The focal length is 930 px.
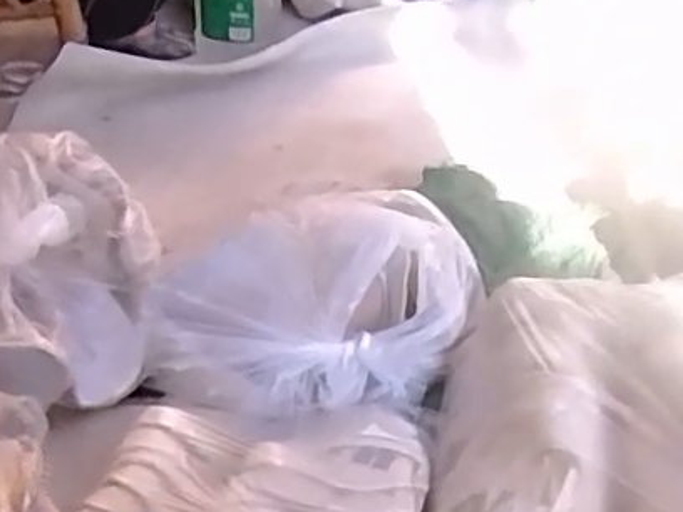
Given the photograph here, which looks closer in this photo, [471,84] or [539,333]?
[539,333]

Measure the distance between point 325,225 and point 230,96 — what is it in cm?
78.7

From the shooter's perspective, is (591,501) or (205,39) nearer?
(591,501)

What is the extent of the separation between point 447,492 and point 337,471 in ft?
0.343

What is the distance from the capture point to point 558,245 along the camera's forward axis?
1.259 meters

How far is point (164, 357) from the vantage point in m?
0.919

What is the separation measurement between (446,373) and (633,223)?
0.376 metres

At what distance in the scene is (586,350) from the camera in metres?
0.869

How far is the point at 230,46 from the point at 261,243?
885 mm

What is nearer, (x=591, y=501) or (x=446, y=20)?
(x=591, y=501)

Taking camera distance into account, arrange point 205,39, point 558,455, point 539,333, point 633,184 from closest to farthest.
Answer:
point 558,455 < point 539,333 < point 633,184 < point 205,39

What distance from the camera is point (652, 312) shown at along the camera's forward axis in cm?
88.9

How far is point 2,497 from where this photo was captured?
267mm

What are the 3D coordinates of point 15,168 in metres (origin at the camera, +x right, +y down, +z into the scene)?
(-0.303, -0.081, 0.838)

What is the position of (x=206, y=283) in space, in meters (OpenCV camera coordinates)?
(-0.135, 0.027, 0.923)

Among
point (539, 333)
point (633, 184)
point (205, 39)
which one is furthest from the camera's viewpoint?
point (205, 39)

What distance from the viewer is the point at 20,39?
1.795 meters

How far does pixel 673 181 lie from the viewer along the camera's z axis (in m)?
1.202

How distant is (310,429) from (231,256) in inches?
7.10

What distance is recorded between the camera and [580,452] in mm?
835

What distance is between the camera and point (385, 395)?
972 millimetres

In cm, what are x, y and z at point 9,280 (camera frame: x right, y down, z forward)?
(-30.2, 2.2, 82.7)
